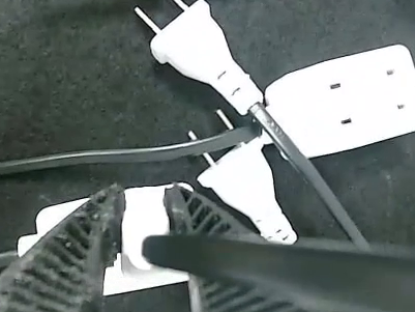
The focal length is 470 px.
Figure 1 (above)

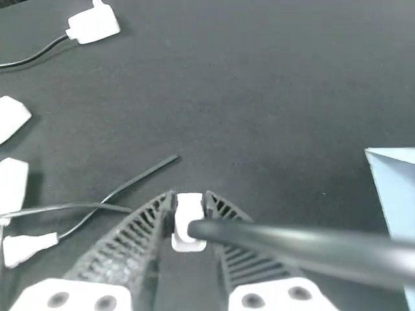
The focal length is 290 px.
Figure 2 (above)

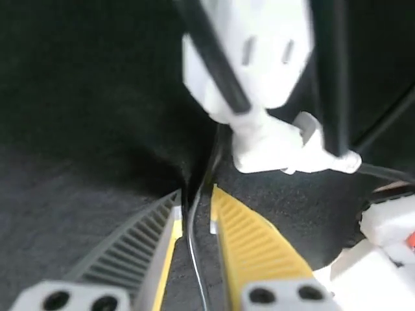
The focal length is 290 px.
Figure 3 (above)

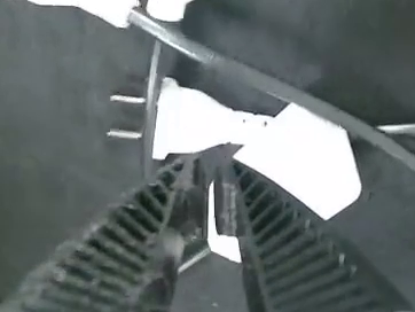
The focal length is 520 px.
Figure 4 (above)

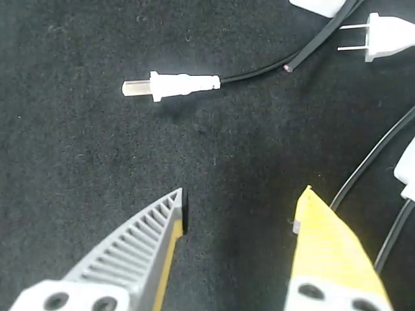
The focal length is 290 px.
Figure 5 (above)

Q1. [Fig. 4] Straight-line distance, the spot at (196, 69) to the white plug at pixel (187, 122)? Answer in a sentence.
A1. From the spot at (196, 69) to the white plug at pixel (187, 122) it is 1.7 centimetres.

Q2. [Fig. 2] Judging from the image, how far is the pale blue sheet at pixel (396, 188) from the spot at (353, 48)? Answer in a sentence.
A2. The Euclidean distance from the pale blue sheet at pixel (396, 188) to the spot at (353, 48) measures 15.6 centimetres.

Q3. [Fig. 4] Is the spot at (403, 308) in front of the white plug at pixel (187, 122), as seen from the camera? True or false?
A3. True.

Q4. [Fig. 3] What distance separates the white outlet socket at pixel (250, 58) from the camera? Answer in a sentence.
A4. The camera sees the white outlet socket at pixel (250, 58) at a depth of 7.0 centimetres.

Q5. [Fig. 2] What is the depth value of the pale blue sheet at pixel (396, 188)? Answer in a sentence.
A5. The distance from the camera to the pale blue sheet at pixel (396, 188) is 25.0 centimetres.

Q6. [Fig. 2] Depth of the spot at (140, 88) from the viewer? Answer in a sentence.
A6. From the lens, the spot at (140, 88) is about 31.3 centimetres away.

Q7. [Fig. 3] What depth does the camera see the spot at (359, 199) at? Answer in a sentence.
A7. The distance from the camera to the spot at (359, 199) is 18.8 centimetres.

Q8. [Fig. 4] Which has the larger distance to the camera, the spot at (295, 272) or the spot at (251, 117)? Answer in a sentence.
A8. Out of the spot at (295, 272) and the spot at (251, 117), the one further from the camera is the spot at (251, 117).

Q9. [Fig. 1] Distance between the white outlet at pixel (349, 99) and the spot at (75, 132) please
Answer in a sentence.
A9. In the real scene, the white outlet at pixel (349, 99) and the spot at (75, 132) are separated by 9.1 centimetres, point to point.

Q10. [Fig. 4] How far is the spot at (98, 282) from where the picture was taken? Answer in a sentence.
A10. From where the picture was taken, the spot at (98, 282) is about 9.5 centimetres away.

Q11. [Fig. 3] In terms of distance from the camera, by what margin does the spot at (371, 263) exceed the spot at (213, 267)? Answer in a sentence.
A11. Along the optical axis, the spot at (371, 263) is offset behind the spot at (213, 267) by 3.6 centimetres.

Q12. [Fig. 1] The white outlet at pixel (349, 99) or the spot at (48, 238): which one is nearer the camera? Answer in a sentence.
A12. Of the white outlet at pixel (349, 99) and the spot at (48, 238), the shallower in depth is the spot at (48, 238).

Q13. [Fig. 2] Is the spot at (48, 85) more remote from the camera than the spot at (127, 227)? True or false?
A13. True.

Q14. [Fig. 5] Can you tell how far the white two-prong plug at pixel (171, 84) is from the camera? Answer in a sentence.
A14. The white two-prong plug at pixel (171, 84) has a depth from the camera of 16.4 centimetres.

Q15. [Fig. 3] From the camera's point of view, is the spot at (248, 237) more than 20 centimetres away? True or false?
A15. False.

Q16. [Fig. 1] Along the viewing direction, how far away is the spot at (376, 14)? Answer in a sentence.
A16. From the lens, the spot at (376, 14) is about 18.2 centimetres away.

